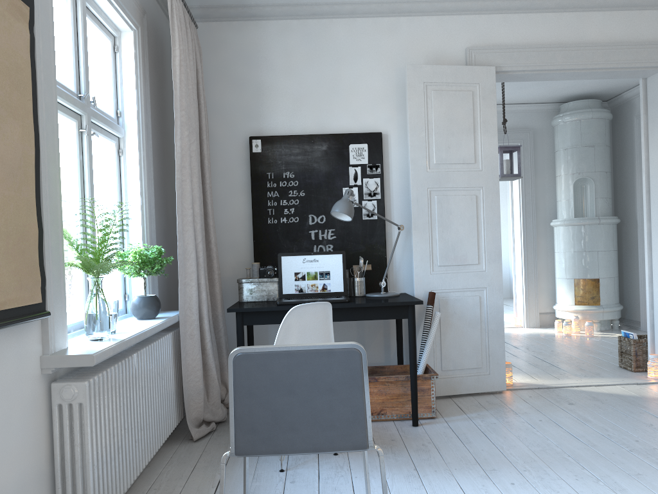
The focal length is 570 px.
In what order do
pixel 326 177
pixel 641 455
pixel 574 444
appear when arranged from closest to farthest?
pixel 641 455 → pixel 574 444 → pixel 326 177

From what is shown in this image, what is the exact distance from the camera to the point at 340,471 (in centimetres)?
278

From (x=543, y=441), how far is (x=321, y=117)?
256cm

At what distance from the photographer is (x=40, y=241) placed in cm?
193

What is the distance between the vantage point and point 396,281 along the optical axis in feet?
13.6

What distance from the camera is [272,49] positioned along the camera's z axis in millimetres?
4107

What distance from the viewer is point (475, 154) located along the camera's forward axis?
406 cm

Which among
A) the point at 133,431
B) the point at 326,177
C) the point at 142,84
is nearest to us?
the point at 133,431

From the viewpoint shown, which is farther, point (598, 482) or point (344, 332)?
point (344, 332)

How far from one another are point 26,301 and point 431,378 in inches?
95.7

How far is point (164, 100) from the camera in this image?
3.84 meters

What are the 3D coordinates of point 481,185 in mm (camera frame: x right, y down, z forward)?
(1088, -512, 4064)

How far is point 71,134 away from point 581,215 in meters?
5.95

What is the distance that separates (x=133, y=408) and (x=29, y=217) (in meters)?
1.02

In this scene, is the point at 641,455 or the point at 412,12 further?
the point at 412,12

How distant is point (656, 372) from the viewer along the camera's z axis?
431cm

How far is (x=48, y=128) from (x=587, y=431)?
122 inches

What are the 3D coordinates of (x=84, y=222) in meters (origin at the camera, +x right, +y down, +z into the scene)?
(-1.14, -0.16, 2.65)

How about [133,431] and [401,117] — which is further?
[401,117]

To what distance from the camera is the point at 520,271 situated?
7261 millimetres

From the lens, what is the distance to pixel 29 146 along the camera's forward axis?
1.87 meters

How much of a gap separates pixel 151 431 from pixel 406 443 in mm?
1354

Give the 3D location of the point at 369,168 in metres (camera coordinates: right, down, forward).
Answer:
(0.29, -0.64, 4.08)
